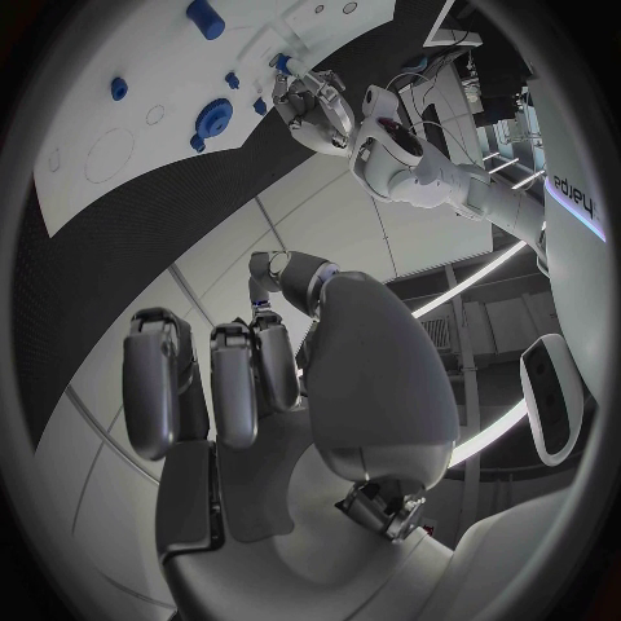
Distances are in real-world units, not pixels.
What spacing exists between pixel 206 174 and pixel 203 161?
0.063m

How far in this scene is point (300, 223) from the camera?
5.361 ft

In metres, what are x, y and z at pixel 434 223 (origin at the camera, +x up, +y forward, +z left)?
(0.663, 1.324, -1.210)

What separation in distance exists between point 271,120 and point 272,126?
3.1 cm

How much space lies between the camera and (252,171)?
1.871 feet

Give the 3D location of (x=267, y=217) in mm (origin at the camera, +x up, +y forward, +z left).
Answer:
(724, 1600, 381)

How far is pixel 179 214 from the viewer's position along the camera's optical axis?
1.224ft

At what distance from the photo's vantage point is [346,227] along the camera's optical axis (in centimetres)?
160.7

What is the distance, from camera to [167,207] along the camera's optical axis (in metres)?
0.296

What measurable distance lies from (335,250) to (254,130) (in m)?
1.499

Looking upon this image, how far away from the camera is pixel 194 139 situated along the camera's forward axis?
185 millimetres

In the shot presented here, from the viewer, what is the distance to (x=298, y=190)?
4.820 feet

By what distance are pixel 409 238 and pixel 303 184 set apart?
1126 mm

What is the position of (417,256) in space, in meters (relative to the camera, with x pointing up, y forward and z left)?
(0.461, 1.626, -1.187)

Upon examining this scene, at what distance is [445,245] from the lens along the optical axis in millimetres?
1385

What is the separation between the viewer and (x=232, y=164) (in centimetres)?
39.1

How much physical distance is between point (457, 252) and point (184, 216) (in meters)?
2.148

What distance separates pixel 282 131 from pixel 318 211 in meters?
1.204
